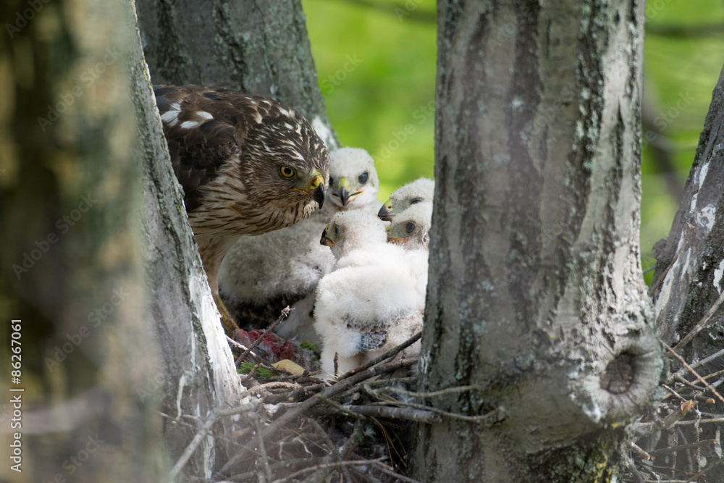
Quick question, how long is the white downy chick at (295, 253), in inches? It's 10.5 inches long.
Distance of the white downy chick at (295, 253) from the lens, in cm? The white downy chick at (295, 253) sits about 121.1 centimeters away.
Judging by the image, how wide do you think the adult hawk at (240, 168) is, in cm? Roughly 17.0 centimeters.
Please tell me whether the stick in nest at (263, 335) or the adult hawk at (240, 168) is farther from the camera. Probably the adult hawk.
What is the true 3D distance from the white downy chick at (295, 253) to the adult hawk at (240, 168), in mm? Looks like 139 millimeters.
